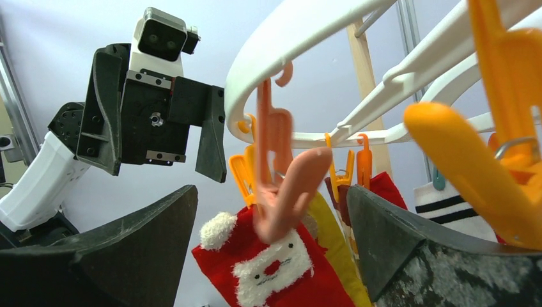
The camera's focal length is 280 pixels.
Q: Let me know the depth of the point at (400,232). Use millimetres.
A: 86 millimetres
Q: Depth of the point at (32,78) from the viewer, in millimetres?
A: 685 millimetres
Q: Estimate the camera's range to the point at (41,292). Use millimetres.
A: 53 millimetres
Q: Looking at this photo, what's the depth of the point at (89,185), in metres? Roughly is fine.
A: 0.73 metres
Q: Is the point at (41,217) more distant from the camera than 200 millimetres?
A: yes
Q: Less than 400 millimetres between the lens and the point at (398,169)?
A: no
